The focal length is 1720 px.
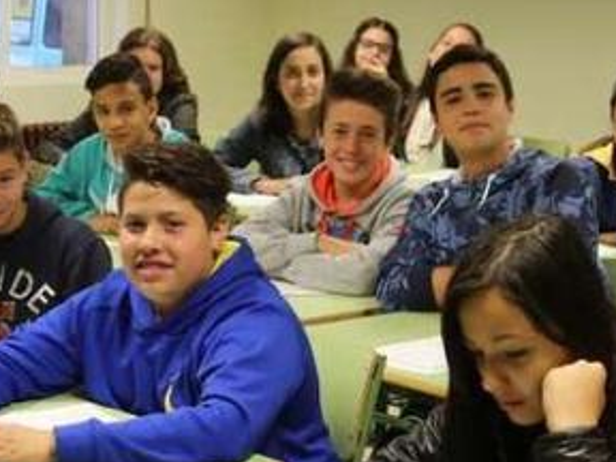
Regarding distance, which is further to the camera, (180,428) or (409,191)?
(409,191)

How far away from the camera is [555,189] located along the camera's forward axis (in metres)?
4.15

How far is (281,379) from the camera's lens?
2.90 meters

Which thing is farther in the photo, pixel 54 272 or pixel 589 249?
pixel 54 272

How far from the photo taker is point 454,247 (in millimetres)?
4216

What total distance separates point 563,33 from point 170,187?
636 cm

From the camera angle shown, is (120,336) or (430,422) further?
(120,336)

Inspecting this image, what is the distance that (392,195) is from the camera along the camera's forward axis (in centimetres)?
473

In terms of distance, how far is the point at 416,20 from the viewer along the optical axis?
32.2 feet

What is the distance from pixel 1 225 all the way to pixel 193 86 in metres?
6.34

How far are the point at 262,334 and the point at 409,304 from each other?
1414 mm

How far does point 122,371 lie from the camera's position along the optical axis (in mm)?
3170

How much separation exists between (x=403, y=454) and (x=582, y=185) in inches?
71.9

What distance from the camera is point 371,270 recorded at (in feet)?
14.7

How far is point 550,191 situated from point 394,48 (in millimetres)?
3619

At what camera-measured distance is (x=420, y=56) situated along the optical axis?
32.3ft

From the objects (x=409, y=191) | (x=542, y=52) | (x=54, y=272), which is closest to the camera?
(x=54, y=272)

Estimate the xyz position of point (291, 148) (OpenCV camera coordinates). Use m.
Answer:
(-0.06, -0.32, 6.85)

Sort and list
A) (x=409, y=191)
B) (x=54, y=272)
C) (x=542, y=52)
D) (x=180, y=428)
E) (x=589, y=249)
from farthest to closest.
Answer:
(x=542, y=52) > (x=409, y=191) > (x=54, y=272) > (x=180, y=428) > (x=589, y=249)

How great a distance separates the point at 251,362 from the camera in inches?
113

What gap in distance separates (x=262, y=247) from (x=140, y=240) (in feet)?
5.79

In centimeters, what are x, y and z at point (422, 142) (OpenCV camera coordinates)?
(50, -38, 755)

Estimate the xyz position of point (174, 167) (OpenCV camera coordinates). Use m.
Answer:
(-0.23, -0.11, 3.00)
